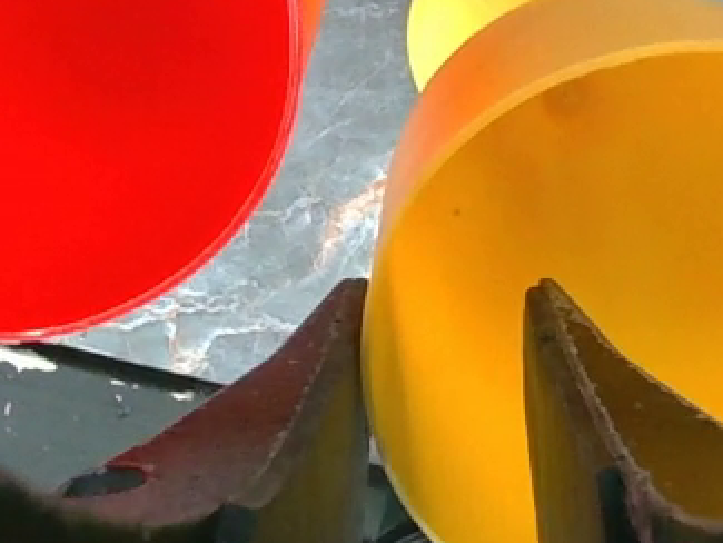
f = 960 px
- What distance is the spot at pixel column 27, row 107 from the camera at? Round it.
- Around 16 centimeters.
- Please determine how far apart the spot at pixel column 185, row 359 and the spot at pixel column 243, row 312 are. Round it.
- Around 3 centimeters.
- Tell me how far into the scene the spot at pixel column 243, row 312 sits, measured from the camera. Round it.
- Around 31 centimeters.
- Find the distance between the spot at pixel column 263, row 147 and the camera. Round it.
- Around 11 centimeters.
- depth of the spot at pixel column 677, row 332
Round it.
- Around 17 centimeters.
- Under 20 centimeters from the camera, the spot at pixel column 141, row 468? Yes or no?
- Yes.
